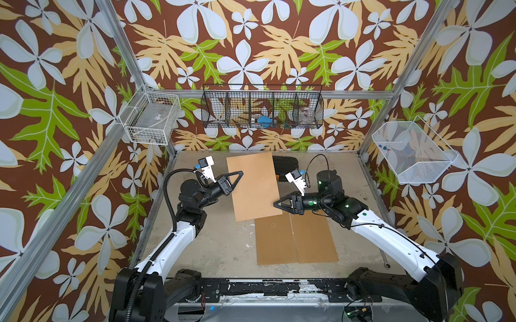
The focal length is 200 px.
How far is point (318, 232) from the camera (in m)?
0.912
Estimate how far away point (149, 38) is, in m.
0.786
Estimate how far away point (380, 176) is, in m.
1.095
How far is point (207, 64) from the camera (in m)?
0.859
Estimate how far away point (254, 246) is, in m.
0.871
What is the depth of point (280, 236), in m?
0.895
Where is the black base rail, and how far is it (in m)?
(221, 290), 0.761 m
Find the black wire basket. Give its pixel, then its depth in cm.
(227, 106), 98.6 cm
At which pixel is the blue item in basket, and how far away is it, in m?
(266, 122), 0.954 m
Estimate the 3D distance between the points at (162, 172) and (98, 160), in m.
0.523
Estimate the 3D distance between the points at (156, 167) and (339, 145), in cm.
109.9
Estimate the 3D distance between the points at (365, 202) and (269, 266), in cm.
59.2
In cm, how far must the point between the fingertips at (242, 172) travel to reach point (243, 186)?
5.2
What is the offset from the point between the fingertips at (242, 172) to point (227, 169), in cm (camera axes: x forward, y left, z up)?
-1.3, 5.1, 1.3
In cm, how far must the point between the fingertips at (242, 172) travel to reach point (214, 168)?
10.4
